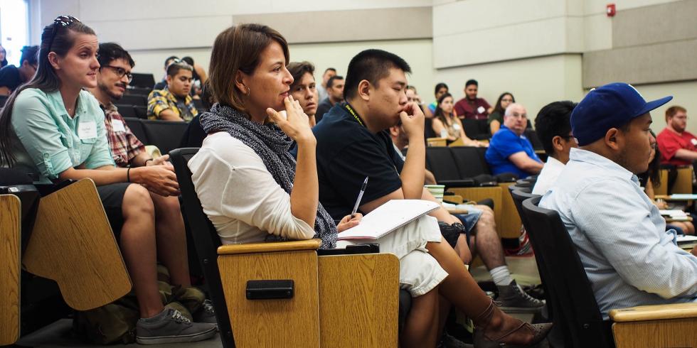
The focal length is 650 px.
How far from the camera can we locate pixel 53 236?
2275 millimetres

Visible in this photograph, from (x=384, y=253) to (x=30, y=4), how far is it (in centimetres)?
1140

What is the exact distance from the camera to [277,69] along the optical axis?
175cm

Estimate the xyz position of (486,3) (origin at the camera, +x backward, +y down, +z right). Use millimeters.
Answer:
(-9500, -2506, 2035)

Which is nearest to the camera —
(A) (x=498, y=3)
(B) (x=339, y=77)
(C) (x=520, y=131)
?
(C) (x=520, y=131)

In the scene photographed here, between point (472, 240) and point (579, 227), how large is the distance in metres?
1.93

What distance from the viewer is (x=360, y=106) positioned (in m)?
2.54

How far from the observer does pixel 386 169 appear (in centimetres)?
233

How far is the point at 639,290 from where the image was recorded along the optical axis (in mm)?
1549

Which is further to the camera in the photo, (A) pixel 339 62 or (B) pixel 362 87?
(A) pixel 339 62

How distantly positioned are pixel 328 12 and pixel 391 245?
9.16 m

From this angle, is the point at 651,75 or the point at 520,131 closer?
the point at 520,131

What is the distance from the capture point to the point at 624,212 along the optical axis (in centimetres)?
148

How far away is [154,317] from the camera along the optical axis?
2473mm

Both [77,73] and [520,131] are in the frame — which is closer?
[77,73]

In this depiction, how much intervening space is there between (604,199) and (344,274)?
64 cm

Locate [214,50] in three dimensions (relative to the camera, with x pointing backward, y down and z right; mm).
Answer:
(-1742, -333, -362)

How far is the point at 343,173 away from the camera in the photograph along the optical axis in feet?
7.52

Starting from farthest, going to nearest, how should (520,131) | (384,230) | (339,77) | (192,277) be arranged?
(339,77) > (520,131) > (192,277) > (384,230)

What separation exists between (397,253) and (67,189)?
118cm

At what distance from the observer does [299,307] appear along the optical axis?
1538 mm

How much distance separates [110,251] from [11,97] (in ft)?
2.52

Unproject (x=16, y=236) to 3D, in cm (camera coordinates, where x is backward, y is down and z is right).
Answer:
(-199, 19, -102)
